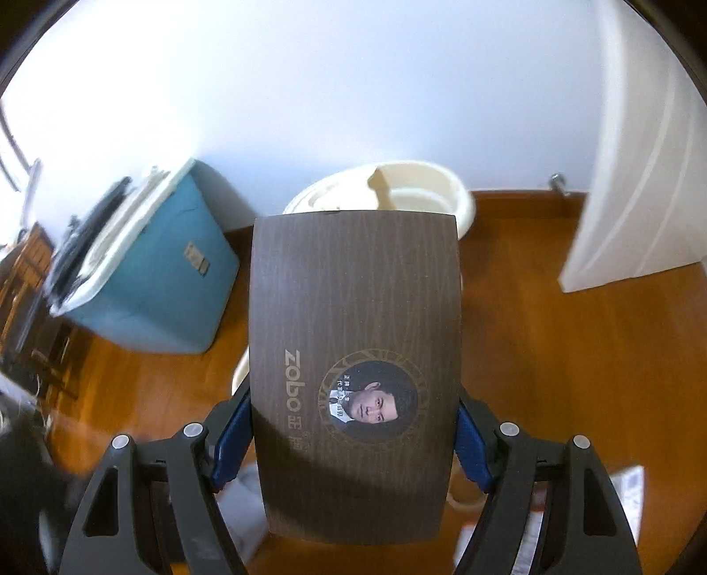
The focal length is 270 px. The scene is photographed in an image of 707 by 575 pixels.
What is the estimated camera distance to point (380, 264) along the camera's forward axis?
91 millimetres

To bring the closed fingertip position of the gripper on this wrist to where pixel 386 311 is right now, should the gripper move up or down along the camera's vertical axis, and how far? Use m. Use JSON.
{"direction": "up", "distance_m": 0.033}

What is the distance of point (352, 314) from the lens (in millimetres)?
90

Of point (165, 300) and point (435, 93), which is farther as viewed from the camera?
point (165, 300)

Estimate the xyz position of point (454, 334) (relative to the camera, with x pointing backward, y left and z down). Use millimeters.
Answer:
(-89, -37, 11)

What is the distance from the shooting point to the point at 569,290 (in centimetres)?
45.1

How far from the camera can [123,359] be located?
2.549ft

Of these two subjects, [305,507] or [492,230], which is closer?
[305,507]

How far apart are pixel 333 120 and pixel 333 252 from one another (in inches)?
22.42

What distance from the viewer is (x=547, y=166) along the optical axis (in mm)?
482

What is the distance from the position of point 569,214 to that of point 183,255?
1044 millimetres

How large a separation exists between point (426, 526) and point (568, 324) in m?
0.538

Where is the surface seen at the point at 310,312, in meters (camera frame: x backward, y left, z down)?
(-0.090, 0.013, 0.003)

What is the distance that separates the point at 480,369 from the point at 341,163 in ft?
1.800

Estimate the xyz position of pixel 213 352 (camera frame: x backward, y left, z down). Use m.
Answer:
(-0.650, 0.359, 0.133)

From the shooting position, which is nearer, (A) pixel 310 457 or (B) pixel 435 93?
(A) pixel 310 457

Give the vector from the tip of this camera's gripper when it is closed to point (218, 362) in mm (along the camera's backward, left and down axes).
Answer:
(-494, 333, 116)

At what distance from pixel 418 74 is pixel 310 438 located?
608 millimetres

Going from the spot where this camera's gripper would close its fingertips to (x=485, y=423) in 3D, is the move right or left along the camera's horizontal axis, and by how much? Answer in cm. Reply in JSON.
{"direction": "right", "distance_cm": 4.2}

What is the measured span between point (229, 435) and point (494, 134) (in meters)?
0.681

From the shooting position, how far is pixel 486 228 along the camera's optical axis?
0.630 meters

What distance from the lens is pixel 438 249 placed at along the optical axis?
92 mm

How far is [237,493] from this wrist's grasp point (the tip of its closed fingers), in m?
0.421

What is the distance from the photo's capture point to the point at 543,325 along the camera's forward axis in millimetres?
441

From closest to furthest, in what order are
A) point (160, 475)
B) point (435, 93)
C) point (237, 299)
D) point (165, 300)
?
1. point (160, 475)
2. point (435, 93)
3. point (165, 300)
4. point (237, 299)

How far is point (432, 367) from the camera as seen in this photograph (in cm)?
8.8

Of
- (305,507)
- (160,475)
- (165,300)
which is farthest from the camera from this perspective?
(165,300)
